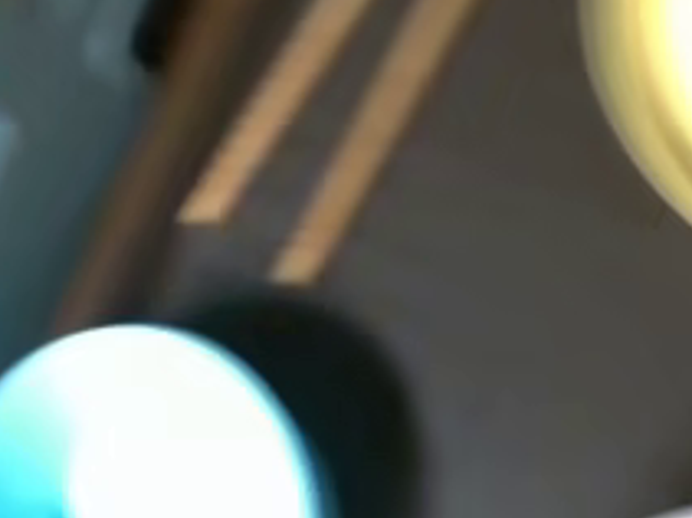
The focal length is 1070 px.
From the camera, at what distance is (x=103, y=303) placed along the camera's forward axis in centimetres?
35.6

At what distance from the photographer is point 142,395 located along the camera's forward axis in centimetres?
32.1

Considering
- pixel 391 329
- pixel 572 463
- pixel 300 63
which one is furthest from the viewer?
pixel 300 63

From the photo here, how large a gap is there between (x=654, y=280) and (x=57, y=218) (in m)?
0.186

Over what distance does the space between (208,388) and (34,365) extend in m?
0.051

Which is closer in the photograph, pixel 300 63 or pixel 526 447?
pixel 526 447

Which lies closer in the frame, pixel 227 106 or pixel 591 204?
pixel 591 204

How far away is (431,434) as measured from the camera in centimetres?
31.0

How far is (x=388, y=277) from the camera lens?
0.325 meters

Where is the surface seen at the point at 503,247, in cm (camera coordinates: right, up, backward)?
(4.4, 0.3, -31.5)

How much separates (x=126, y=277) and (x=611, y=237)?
0.510 feet

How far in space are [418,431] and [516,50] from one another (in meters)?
0.116

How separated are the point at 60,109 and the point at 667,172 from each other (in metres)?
0.180

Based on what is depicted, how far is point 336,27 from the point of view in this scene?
0.348 metres

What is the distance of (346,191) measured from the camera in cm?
33.5

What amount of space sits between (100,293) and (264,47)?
100mm

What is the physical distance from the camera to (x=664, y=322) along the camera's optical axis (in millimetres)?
296

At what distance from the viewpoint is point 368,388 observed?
31.9 centimetres

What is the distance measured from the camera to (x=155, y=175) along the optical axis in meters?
0.360

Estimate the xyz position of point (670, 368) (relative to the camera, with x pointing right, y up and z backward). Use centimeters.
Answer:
(8.4, -2.9, -29.3)

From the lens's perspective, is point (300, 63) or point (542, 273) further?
point (300, 63)

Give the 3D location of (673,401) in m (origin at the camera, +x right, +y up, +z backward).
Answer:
(0.085, -0.038, -0.291)

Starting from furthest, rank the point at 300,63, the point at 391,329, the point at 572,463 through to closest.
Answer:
the point at 300,63 → the point at 391,329 → the point at 572,463
